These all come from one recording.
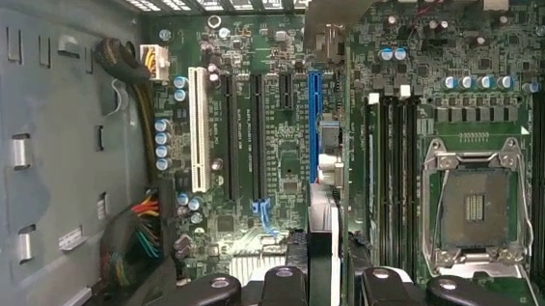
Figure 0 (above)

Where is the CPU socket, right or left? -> right
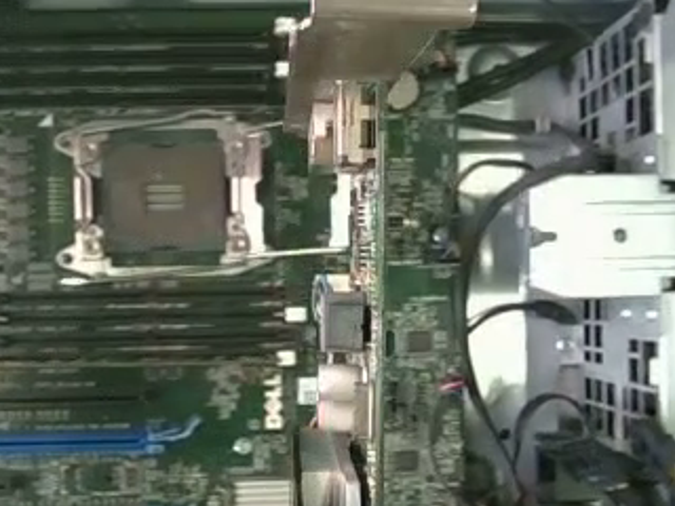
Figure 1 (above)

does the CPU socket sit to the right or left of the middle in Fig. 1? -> left
